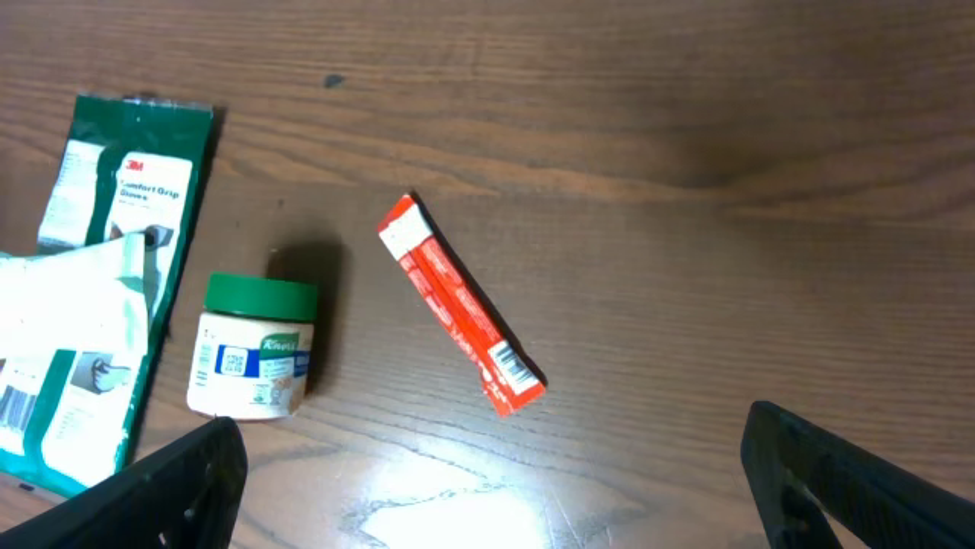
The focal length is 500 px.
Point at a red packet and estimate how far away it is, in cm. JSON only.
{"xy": [512, 386], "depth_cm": 30.0}
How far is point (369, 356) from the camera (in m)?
0.33
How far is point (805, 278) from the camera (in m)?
0.28
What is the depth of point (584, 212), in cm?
31.2
